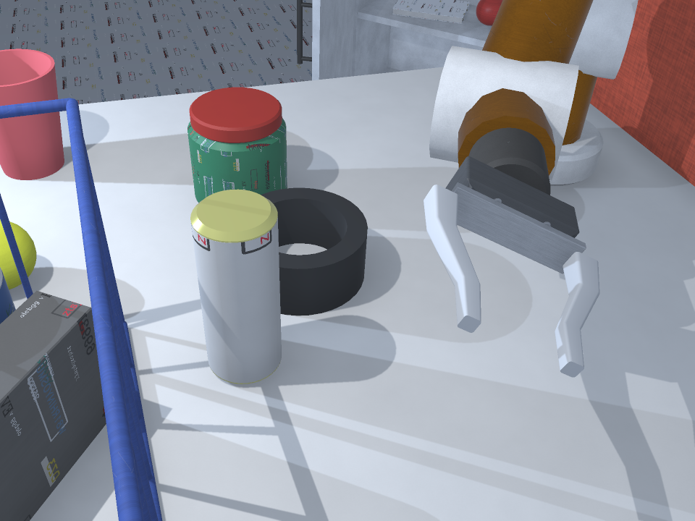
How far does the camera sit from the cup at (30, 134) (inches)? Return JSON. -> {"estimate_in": 25.6}
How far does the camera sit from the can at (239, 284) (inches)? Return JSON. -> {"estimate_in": 17.0}
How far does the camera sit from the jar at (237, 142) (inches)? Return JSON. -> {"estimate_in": 23.4}
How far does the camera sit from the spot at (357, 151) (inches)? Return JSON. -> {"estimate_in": 29.5}
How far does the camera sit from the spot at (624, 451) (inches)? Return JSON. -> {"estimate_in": 18.2}
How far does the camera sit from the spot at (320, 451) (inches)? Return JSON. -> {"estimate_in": 17.9}
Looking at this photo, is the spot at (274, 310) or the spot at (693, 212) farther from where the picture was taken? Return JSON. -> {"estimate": "spot at (693, 212)"}
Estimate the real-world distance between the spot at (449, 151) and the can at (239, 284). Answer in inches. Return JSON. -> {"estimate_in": 7.9}
